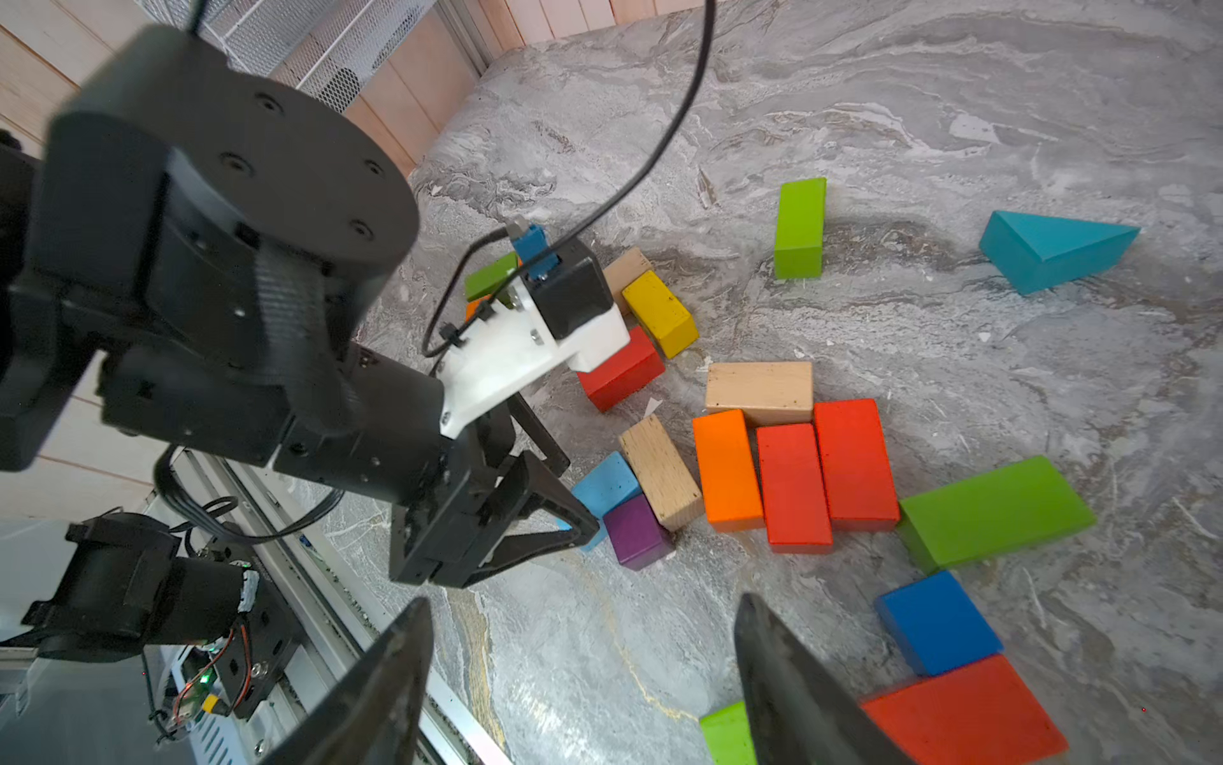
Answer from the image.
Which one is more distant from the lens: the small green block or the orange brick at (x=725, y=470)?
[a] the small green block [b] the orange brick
b
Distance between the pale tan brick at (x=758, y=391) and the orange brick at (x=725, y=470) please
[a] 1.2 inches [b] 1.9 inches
b
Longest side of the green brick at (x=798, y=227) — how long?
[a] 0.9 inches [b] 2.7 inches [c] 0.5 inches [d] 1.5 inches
b
